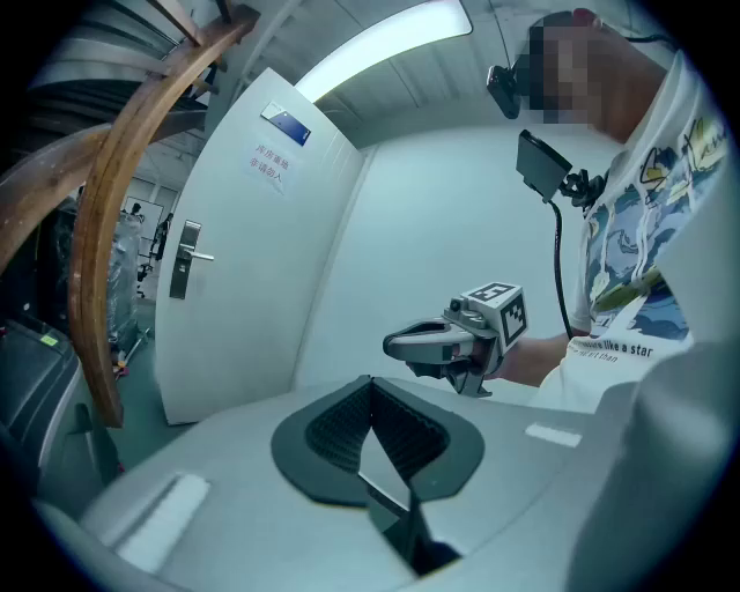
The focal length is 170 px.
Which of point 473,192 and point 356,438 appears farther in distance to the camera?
point 473,192

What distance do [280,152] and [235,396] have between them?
4.593 ft

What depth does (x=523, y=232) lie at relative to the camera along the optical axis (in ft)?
2.00

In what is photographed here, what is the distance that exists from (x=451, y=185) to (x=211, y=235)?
1.18 m

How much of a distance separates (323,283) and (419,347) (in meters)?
1.03

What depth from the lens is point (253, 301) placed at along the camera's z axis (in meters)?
0.83

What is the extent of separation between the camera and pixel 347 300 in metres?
1.03

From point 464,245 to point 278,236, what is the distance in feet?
3.05

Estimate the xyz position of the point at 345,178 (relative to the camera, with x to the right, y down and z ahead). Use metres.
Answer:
(-0.161, -0.769, 1.038)

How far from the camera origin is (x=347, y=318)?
1.01m

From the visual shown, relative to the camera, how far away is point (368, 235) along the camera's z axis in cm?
100.7

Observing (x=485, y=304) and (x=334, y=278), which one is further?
(x=334, y=278)

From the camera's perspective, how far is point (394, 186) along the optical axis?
95.2 centimetres

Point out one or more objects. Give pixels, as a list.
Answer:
- lock plate [183, 259]

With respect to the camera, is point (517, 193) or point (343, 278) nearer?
point (517, 193)

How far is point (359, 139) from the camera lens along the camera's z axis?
1.14 m

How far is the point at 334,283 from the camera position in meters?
1.09

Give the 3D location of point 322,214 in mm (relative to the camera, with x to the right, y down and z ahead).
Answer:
(-291, -488, 1001)
